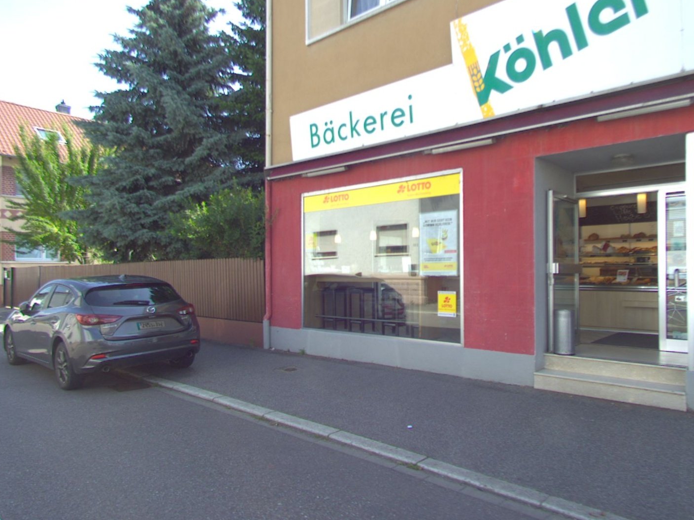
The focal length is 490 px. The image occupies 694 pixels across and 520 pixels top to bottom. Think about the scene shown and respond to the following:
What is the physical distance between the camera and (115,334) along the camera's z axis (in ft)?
21.1

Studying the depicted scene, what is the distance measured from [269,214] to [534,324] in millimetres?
5121

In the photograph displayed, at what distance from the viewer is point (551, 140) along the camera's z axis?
18.2 feet

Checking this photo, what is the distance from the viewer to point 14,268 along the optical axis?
873 inches

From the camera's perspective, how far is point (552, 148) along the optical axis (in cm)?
553

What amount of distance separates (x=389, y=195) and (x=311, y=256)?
2.02 meters

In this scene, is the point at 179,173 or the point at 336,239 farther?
the point at 179,173

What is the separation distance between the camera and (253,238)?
902 centimetres

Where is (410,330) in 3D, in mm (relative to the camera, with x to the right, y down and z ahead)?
(1046, 1131, 8063)

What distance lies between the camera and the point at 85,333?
20.4 ft

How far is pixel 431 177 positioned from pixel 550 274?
2005 mm

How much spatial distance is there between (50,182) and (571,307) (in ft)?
55.2

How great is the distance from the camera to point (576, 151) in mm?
5702

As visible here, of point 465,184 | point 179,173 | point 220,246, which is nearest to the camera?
point 465,184

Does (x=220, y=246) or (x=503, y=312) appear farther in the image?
(x=220, y=246)

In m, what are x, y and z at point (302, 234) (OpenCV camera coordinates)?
(-0.76, -0.43, 8.51)

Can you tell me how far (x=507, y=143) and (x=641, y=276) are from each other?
407 cm

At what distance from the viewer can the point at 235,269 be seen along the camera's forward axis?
9.79 meters

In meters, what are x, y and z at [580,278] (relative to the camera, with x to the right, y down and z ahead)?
(3.11, 0.24, 6.43)

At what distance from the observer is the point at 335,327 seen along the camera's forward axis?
27.5 ft

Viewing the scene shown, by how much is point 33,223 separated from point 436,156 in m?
17.9

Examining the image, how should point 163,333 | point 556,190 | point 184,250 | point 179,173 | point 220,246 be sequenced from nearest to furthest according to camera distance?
1. point 556,190
2. point 163,333
3. point 220,246
4. point 184,250
5. point 179,173

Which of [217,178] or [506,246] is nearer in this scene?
[506,246]
